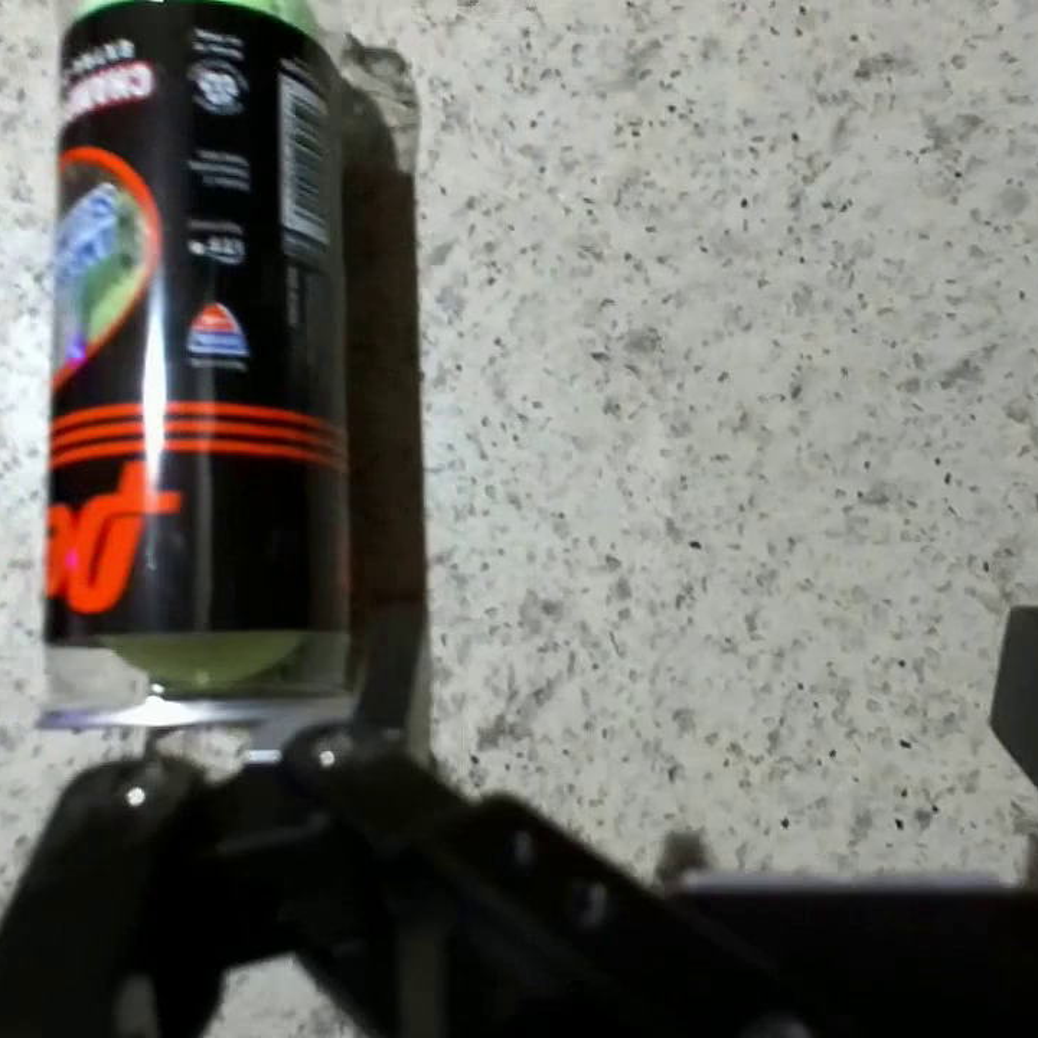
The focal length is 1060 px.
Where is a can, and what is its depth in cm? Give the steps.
Position in the image: (198, 437)
Endpoints: (55, 364), (342, 364)
Apparent size = 342 - 55 = 287 px
Actual size: about 6.6 cm
Depth = focal length * actual size / apparent size = 1060 * 6.6 / 287 = 24.4 cm
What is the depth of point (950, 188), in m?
0.322
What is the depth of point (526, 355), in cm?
31.3
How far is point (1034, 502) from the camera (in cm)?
30.7
